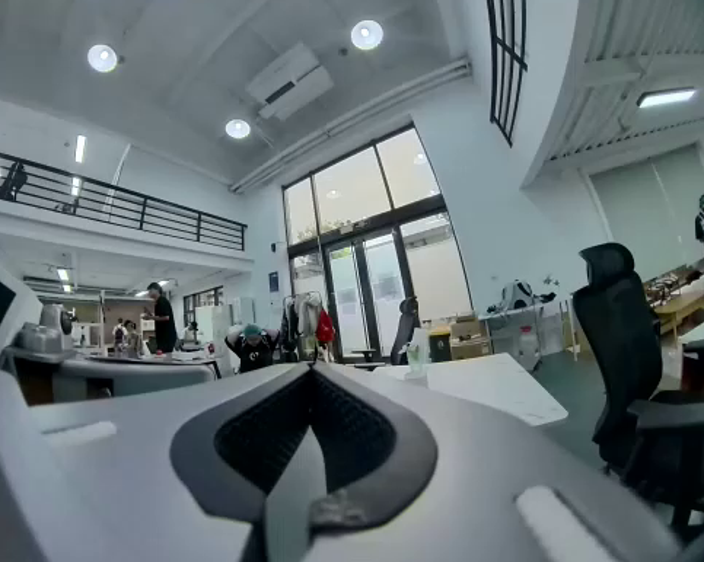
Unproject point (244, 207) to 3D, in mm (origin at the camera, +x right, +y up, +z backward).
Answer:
(-2978, 2047, -5410)

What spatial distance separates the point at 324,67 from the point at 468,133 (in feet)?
8.903

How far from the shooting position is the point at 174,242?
138.66 inches

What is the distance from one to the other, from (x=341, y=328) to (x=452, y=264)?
2.411 m

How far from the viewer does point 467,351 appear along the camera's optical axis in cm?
257.1

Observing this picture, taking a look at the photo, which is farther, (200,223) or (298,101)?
(200,223)

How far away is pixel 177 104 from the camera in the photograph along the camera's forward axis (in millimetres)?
2888

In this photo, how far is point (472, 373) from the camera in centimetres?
90.5

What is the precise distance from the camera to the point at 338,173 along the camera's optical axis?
15.114ft

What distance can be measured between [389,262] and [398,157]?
208.7cm

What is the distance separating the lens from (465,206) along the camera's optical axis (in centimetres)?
321.6

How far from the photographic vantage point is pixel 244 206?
5415 millimetres

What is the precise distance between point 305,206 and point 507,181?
4111 mm

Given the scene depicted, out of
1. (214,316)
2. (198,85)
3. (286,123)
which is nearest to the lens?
(198,85)

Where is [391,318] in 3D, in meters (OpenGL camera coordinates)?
(0.719, -0.676, -4.048)

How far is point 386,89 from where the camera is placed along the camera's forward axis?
3.412 m

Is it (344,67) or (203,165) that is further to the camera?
(203,165)

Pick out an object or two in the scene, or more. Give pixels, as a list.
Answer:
- cup [419,350]
